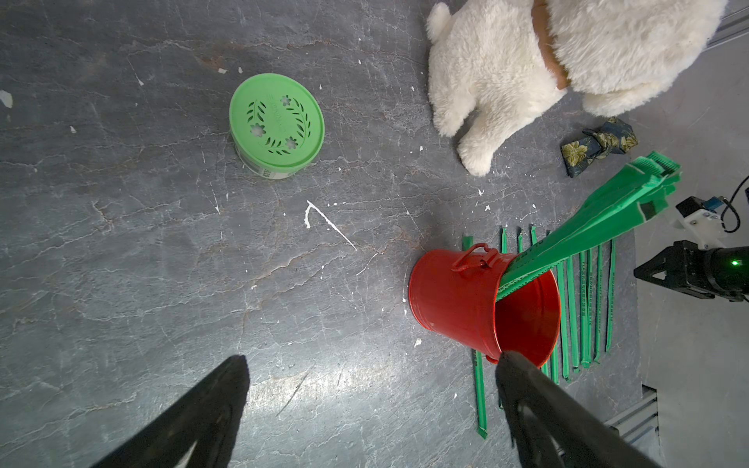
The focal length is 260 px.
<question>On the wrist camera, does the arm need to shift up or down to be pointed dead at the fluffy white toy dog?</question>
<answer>Up</answer>
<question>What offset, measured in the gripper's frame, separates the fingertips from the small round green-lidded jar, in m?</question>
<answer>0.072m left, 0.063m up, 0.143m forward</answer>
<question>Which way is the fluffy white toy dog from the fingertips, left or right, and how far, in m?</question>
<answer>0.199m right</answer>
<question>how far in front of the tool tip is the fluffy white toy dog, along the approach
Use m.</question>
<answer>Approximately 0.181m</answer>
